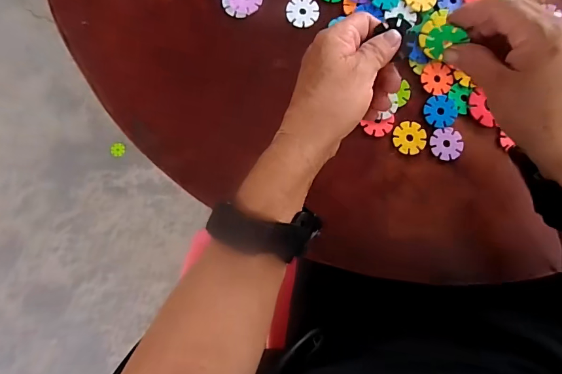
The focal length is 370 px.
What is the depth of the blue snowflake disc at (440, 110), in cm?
35.9
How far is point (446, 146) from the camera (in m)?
0.354
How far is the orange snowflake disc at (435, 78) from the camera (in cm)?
36.3
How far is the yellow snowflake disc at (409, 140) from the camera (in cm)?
35.4
